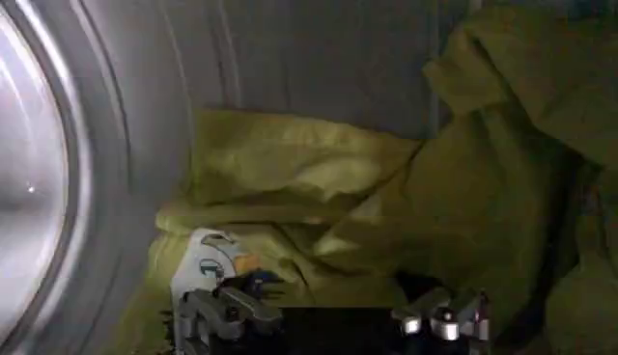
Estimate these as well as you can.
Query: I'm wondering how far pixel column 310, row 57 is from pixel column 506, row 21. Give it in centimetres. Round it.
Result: About 13 cm
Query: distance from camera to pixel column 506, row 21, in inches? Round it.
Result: About 7 in
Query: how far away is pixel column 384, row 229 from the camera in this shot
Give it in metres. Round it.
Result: About 0.22 m
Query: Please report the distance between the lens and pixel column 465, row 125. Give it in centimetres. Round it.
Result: About 21 cm
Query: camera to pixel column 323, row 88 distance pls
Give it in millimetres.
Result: About 247 mm
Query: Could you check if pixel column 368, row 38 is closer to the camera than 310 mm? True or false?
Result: True
